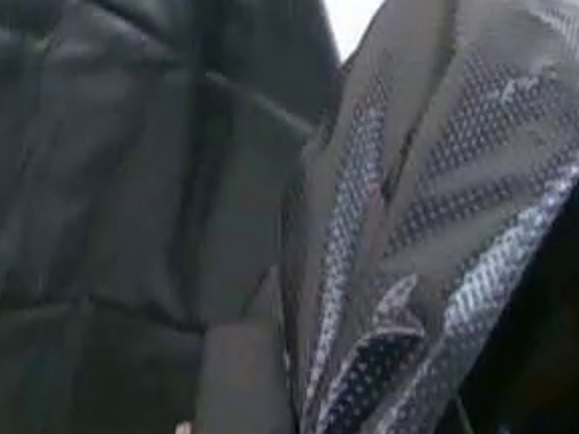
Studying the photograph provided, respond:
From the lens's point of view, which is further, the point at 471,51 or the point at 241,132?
the point at 241,132

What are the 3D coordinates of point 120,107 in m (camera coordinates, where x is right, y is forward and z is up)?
(-0.091, 0.353, 0.043)

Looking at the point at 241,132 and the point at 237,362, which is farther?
the point at 241,132

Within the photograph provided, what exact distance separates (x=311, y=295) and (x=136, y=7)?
270 mm

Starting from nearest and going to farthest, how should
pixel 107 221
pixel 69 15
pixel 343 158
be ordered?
pixel 343 158
pixel 69 15
pixel 107 221

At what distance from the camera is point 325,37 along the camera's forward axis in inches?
16.33

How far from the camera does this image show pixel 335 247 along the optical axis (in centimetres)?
10.6

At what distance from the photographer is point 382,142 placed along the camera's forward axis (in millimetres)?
111

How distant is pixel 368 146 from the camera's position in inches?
4.38

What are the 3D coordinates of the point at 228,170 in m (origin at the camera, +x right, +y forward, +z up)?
(-0.037, 0.400, 0.020)

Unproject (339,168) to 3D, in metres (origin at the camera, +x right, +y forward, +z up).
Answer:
(0.008, 0.111, 0.006)

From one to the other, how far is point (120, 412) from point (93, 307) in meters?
0.054

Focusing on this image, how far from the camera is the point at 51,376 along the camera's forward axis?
35.2cm

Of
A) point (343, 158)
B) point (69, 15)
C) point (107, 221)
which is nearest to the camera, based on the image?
point (343, 158)

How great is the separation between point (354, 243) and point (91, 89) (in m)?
0.258

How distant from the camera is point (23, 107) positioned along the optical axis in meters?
0.293

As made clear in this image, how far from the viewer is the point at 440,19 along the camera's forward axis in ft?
0.379

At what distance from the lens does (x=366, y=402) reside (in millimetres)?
96

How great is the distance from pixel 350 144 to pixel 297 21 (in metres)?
0.302

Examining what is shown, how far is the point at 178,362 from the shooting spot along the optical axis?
40.0 centimetres

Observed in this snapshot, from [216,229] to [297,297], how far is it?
29.7 cm

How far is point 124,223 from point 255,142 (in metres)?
0.087
